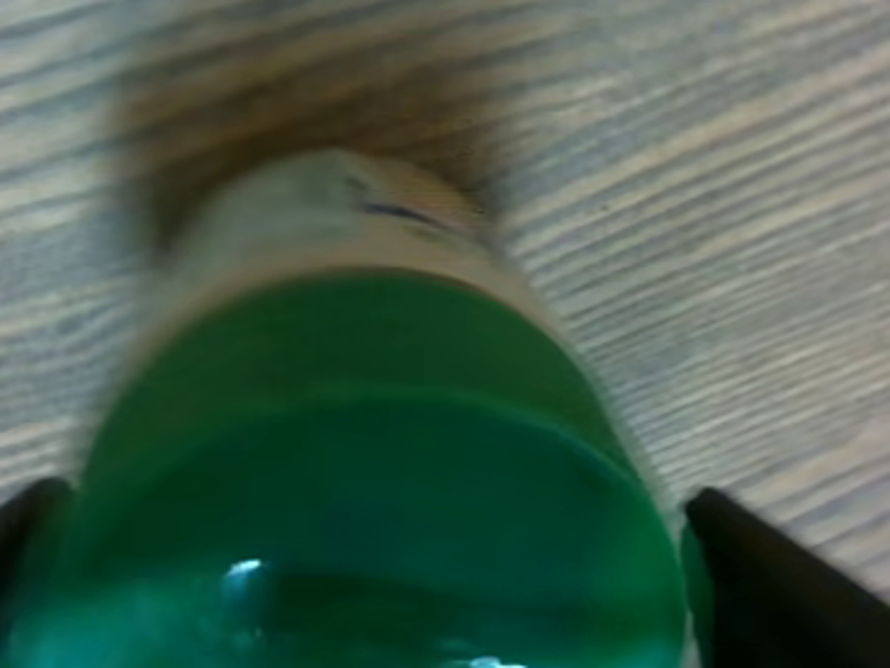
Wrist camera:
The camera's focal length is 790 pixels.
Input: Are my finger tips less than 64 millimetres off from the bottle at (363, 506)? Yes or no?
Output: yes
